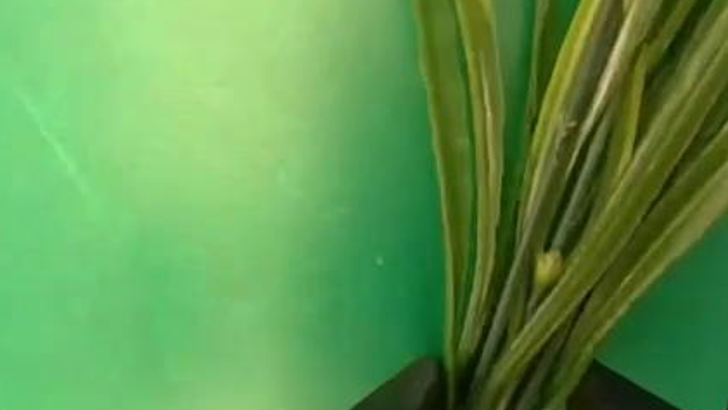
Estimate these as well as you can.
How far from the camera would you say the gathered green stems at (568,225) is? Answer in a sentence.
I'd estimate 10.3 centimeters.
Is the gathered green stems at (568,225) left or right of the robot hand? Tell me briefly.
Looks like right.
